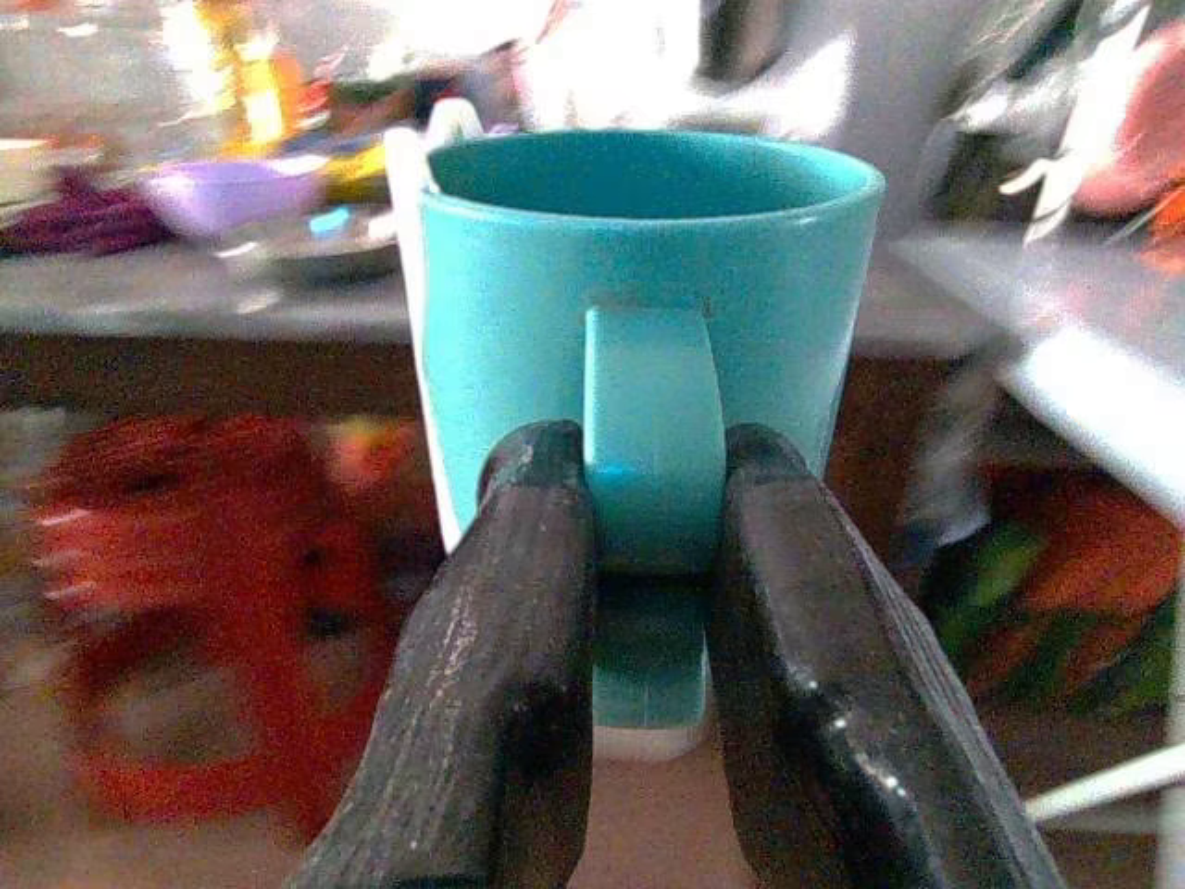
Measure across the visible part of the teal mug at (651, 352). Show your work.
Actual span ≈ 6.9 cm
Endpoints: (417, 352), (847, 352)
Span in pixels = 847 - 417 = 430 px
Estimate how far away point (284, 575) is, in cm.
84.6
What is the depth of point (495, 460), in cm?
8.8
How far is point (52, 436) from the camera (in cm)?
87.8
